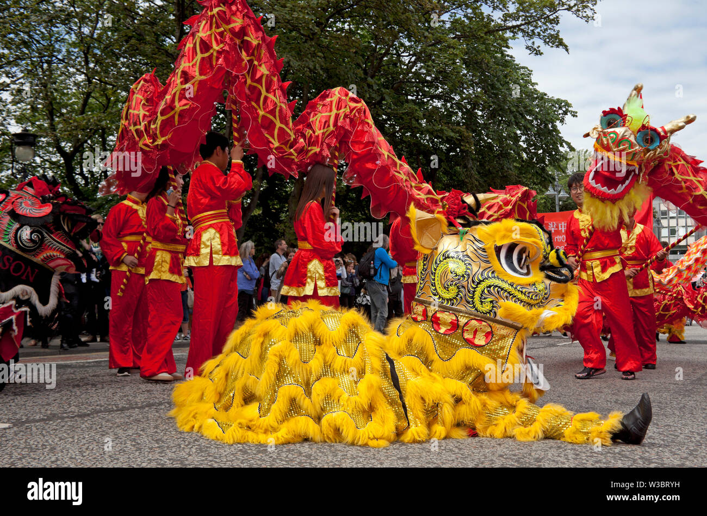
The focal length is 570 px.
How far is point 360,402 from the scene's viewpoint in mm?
2703

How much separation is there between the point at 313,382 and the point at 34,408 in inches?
90.8

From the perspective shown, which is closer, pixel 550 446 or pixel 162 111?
pixel 550 446

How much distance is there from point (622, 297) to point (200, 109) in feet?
13.7

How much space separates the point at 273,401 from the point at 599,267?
389cm

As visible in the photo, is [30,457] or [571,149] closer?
[30,457]

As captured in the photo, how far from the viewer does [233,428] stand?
9.17ft

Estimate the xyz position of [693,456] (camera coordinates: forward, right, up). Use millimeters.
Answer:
(2637, 1576, -921)

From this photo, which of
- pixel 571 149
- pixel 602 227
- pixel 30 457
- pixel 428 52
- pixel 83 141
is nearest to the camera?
pixel 30 457

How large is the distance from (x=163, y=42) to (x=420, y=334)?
12.1m

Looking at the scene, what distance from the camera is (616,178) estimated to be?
4.78 meters

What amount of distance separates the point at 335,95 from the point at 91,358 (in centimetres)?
458

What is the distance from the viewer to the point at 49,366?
20.0ft

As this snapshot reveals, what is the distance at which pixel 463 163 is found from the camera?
52.8ft

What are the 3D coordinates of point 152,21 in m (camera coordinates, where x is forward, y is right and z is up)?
(11.30, -4.00, 4.71)

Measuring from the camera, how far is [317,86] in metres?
12.9

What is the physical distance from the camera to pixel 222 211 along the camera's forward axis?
4.59 m

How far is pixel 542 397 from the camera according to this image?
428 cm

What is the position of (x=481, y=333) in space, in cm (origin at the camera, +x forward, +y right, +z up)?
(277, 62, -37)

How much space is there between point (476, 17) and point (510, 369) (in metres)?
15.5

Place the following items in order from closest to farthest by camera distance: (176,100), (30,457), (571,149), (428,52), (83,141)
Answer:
(30,457)
(176,100)
(83,141)
(428,52)
(571,149)

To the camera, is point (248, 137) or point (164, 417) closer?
point (164, 417)

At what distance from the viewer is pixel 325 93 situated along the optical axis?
19.5ft
